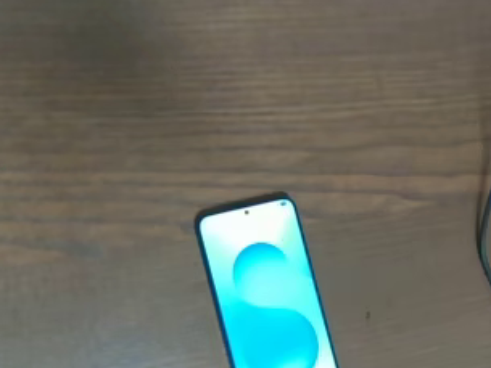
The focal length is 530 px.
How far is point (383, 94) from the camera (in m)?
0.423
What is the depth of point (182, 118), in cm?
37.9
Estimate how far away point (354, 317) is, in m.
0.393
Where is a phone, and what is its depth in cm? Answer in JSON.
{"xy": [282, 360], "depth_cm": 36.5}
